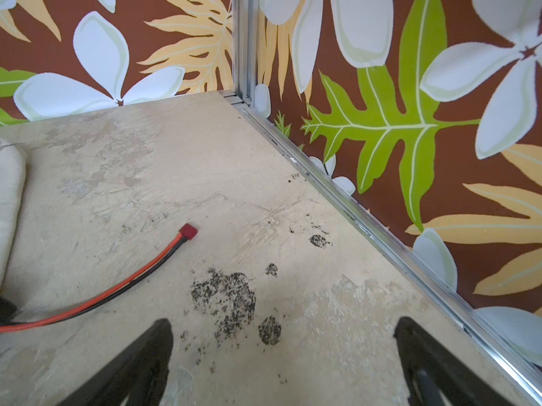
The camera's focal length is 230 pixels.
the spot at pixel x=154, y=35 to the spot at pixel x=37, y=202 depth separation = 124 mm.
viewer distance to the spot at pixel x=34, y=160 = 271 mm.
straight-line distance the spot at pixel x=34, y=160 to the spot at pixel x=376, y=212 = 423 mm.
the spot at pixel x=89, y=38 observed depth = 324 mm.
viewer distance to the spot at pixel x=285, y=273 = 213 mm.
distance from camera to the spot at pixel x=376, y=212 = 322 mm.
